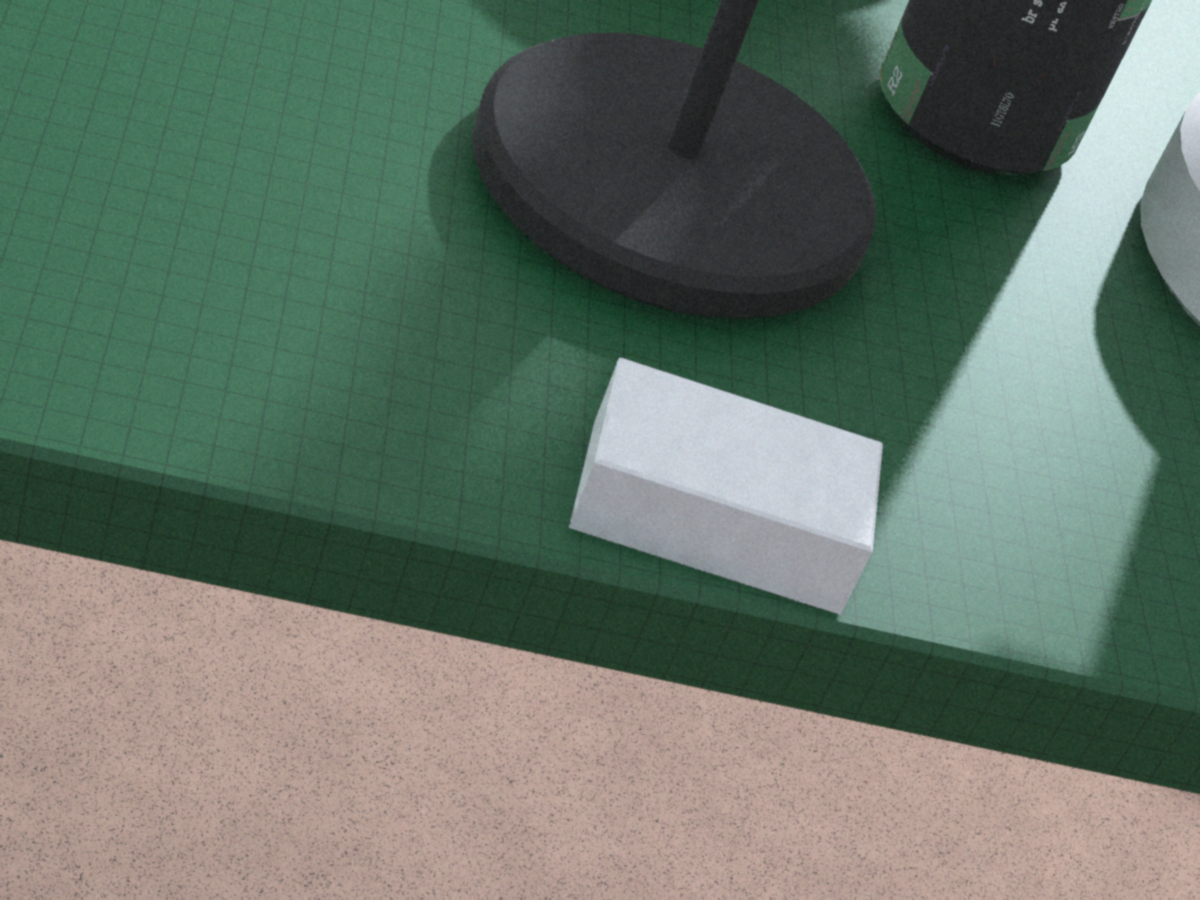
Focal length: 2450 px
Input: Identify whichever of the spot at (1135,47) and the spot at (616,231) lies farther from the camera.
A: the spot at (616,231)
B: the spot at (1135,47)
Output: B
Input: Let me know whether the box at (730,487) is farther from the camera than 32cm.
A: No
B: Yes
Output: B
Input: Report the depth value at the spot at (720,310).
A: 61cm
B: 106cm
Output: A
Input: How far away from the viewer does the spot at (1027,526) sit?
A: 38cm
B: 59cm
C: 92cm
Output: B
